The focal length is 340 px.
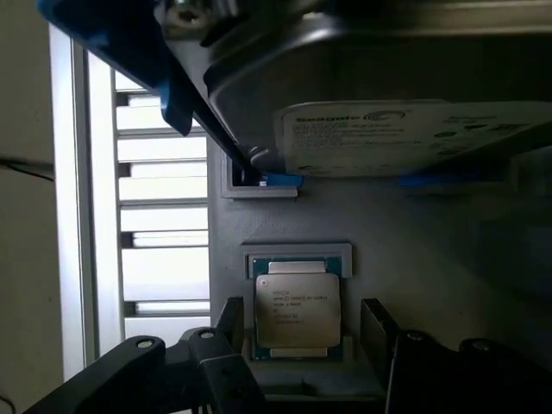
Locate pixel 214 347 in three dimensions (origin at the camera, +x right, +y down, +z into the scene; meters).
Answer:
(-0.018, 0.039, 0.098)

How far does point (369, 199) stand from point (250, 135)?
11.3 centimetres

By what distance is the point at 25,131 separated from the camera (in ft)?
3.468

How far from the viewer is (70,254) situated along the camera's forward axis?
191mm

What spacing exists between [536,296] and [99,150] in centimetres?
22.6

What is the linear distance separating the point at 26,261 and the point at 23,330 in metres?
0.220

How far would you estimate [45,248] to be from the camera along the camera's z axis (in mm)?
1049

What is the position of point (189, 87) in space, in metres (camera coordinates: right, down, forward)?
(-0.015, -0.022, 0.061)

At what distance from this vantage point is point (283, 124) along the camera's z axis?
0.075 metres

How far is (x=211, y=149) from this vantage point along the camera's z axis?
18.8 cm

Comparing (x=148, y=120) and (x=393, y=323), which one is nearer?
(x=393, y=323)

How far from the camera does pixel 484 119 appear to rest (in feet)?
0.239

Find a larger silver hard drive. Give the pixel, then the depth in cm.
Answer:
[415,129], 8.1 cm

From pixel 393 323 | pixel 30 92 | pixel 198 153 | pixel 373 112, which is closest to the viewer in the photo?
pixel 373 112

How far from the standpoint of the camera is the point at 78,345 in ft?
0.629

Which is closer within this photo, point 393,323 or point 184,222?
point 393,323

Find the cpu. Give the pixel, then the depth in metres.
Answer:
(296, 310), 0.168 metres

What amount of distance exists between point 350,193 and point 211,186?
0.246 ft

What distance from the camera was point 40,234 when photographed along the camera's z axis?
1.049 m
